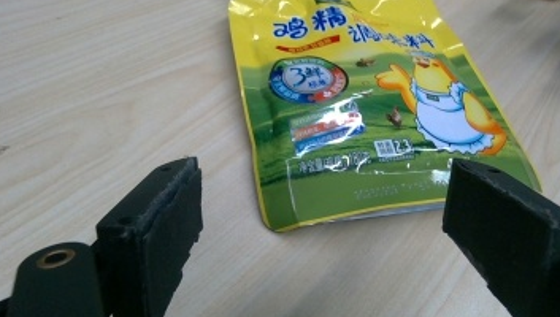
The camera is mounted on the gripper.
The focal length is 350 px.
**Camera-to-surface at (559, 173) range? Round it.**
18 centimetres

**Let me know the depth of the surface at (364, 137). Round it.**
16 centimetres

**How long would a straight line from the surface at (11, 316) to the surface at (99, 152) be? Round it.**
13 centimetres

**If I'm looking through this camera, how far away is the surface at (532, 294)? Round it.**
7 centimetres

